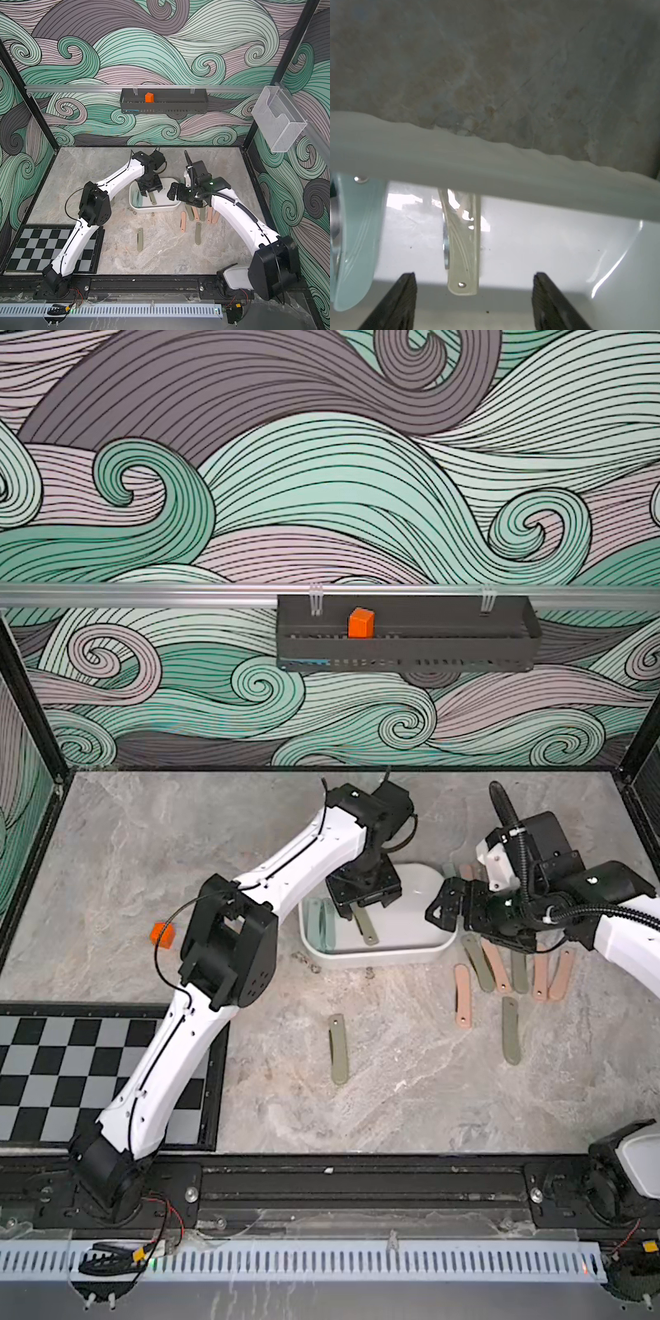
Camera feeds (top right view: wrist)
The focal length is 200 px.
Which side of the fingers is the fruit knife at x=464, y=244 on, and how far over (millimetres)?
Roughly 5 millimeters to the left.
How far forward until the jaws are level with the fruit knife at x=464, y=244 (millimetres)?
32 millimeters or so.
